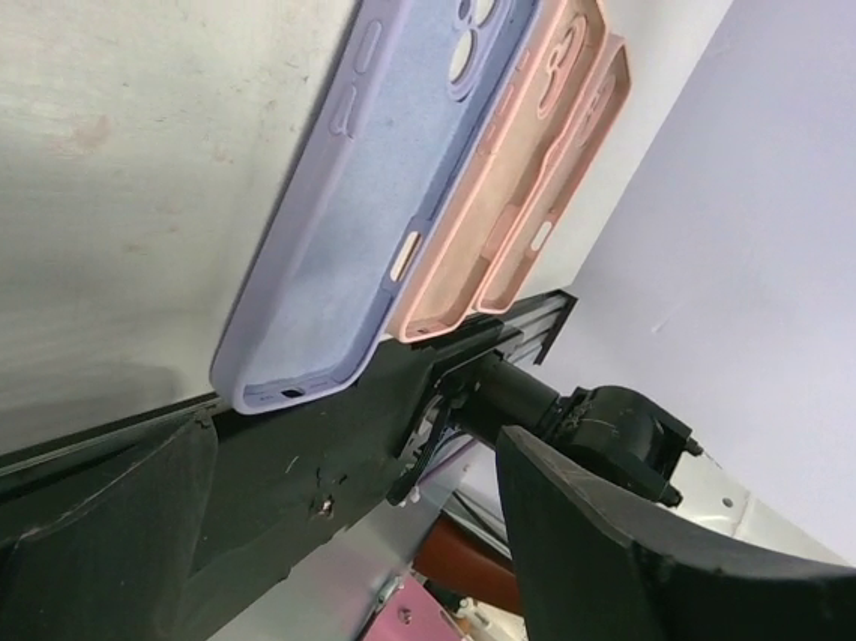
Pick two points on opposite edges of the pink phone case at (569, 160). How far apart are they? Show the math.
True size ≈ 15.4 cm
Edge pixels: (492, 313), (625, 51)
Apparent size = √((625 − 492)² + (313 − 51)²) = 294 px
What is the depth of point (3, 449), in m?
0.118
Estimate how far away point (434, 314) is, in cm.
29.1
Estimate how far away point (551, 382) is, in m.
0.727
